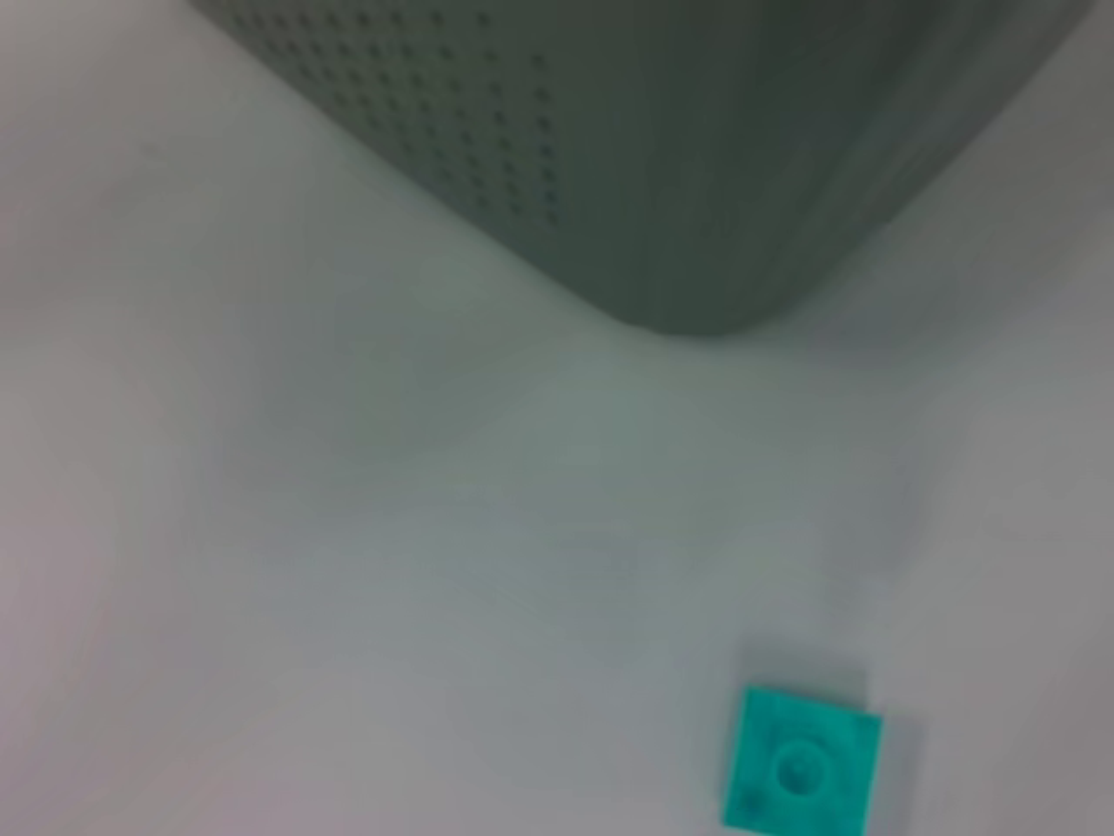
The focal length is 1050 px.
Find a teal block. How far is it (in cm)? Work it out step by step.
Location: (801, 760)
Endpoints: (728, 753), (874, 780)
Apparent size = √((874 - 728)² + (780 - 753)²) = 148 px
Real size ≈ 3.5 cm
Depth = focal length · real size / apparent size = 1050 · 3.5 / 148 = 24.8 cm
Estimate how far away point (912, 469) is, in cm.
27.5
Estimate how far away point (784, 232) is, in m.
0.184
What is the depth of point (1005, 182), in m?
0.290
